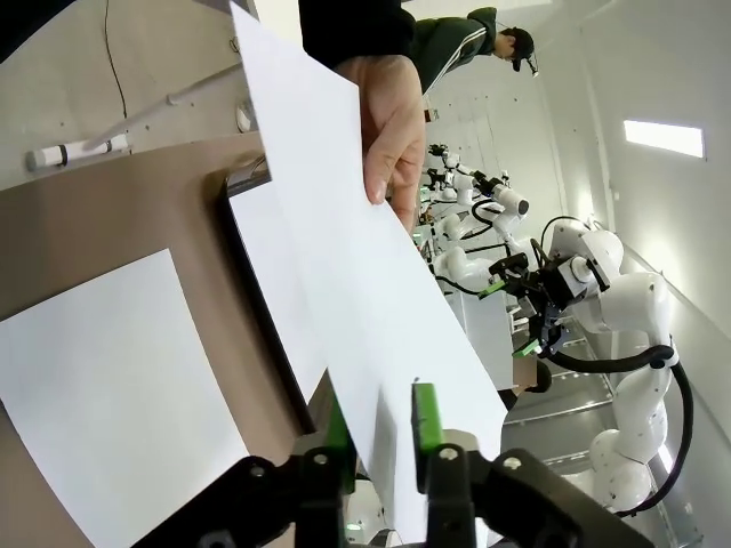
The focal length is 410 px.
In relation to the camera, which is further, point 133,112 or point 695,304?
point 695,304

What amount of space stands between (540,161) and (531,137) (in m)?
0.30

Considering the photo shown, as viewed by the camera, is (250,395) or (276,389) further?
(276,389)

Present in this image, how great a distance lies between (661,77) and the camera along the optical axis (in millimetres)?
2011

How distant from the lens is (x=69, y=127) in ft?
3.63

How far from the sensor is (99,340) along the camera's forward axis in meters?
0.26

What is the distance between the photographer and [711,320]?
2.12 metres

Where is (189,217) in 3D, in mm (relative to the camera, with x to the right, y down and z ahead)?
(-176, -61, 387)

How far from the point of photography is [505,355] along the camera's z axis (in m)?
2.18

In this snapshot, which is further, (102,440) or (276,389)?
(276,389)

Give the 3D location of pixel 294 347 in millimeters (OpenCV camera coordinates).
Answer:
(-94, 94, 547)

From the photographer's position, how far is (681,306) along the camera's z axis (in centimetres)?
249.7

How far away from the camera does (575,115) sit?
360.6cm

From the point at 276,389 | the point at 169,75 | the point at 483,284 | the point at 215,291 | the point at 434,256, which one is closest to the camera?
the point at 215,291

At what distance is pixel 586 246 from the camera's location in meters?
0.52

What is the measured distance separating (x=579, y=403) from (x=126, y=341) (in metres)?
4.50

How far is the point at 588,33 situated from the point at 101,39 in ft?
11.62

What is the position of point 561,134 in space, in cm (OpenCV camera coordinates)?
(223.4, -162.7, 410.7)

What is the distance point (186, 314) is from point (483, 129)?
4.64 metres

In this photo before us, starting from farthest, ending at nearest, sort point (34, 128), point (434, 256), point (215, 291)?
1. point (434, 256)
2. point (34, 128)
3. point (215, 291)

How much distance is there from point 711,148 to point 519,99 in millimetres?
2770

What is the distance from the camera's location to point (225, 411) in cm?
38.3

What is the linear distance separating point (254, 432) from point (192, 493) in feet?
0.40
